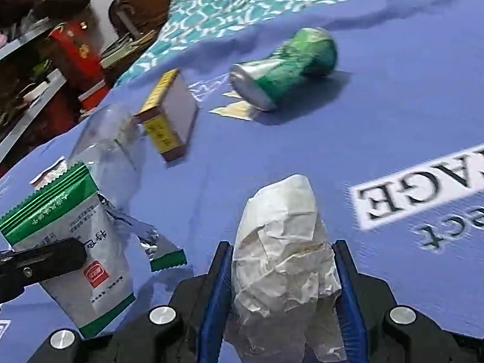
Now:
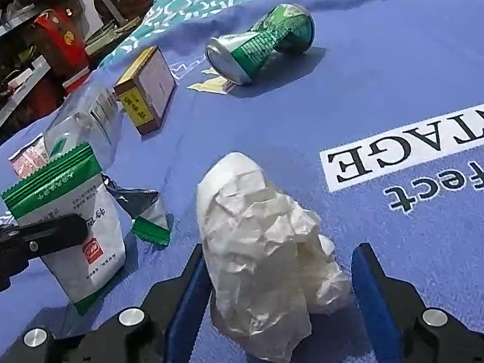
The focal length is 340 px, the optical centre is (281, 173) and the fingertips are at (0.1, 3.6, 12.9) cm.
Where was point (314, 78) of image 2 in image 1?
[339, 105]
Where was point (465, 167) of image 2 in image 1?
out of view
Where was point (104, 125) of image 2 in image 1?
[127, 150]
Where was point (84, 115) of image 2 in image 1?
[106, 140]
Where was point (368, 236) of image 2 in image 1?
[401, 275]
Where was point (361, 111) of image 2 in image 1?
[387, 142]
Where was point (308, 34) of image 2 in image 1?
[332, 59]
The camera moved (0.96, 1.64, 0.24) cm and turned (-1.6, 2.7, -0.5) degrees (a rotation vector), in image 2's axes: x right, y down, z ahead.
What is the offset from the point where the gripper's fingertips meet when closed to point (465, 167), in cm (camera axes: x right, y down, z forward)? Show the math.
Match in image 1: out of view, so can't triangulate
Depth by eye: about 16.3 cm
Right of the camera: about 9.9 cm
Down from the camera: about -0.4 cm
Offset = (right, down, depth) - fingertips = (9.9, -0.4, 16.3) - (0.1, 3.6, 12.9) = (9.8, -4.0, 3.4) cm
Between the fingers? no
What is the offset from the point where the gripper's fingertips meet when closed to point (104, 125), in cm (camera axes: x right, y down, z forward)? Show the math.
Match in image 1: (127, 150)
Lens distortion: too large to triangulate
Depth by eye: about 30.4 cm
Right of the camera: about -17.7 cm
Down from the camera: about -4.9 cm
Offset = (right, down, depth) - fingertips = (-17.7, -4.9, 30.4) - (0.1, 3.6, 12.9) = (-17.8, -8.5, 17.5) cm
Between the fingers? no
